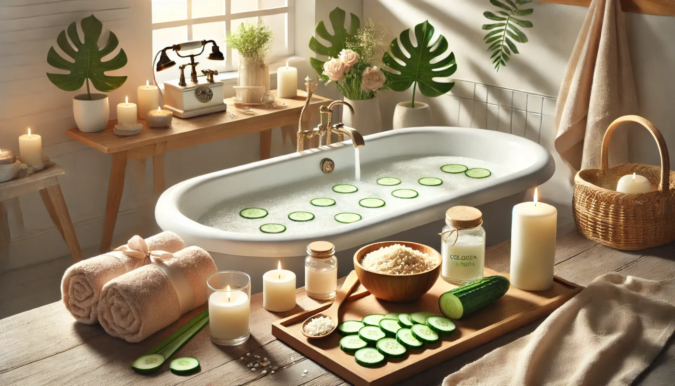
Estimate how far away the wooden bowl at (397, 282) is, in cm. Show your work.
Edges: (354, 268), (440, 268)
Physical size ≈ 22.3 cm
Apparent size = 440 - 354 = 86 px
Focal length ≈ 720 px
Depth = focal length * physical size / apparent size = 720 * 22.3 / 86 = 186.7 cm
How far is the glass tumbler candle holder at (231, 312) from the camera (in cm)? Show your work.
Edges: (228, 270), (228, 345)
Physical size ≈ 18.5 cm
Apparent size = 345 - 270 = 75 px
Depth = focal length * physical size / apparent size = 720 * 18.5 / 75 = 177.6 cm
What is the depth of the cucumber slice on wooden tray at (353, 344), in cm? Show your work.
Edges: (339, 343), (367, 343)
Physical size ≈ 6.7 cm
Apparent size = 367 - 339 = 28 px
Depth = focal length * physical size / apparent size = 720 * 6.7 / 28 = 172.3 cm
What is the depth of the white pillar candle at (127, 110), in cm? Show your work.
Edges: (127, 96), (127, 125)
Physical size ≈ 13.2 cm
Apparent size = 125 - 96 = 29 px
Depth = focal length * physical size / apparent size = 720 * 13.2 / 29 = 327.7 cm
